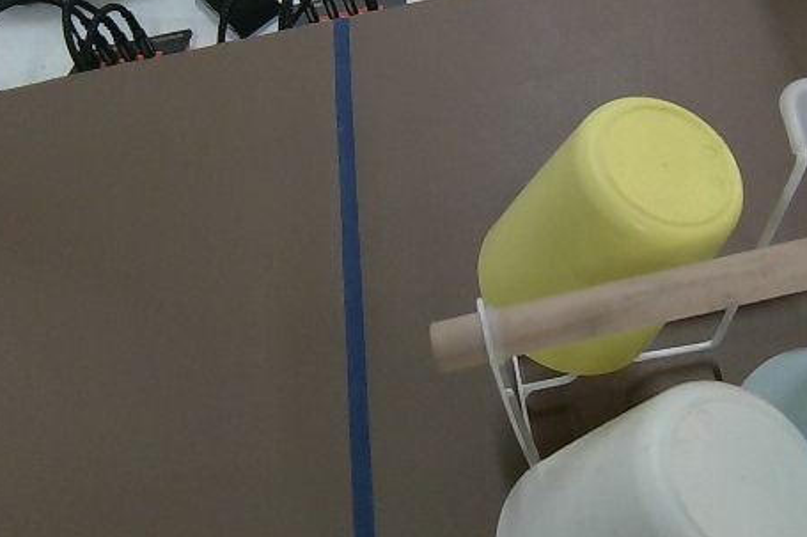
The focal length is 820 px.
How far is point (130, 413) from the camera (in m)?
0.413
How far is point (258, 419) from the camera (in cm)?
40.2
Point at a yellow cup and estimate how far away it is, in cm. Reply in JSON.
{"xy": [639, 197], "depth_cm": 24.4}
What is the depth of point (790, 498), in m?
0.205
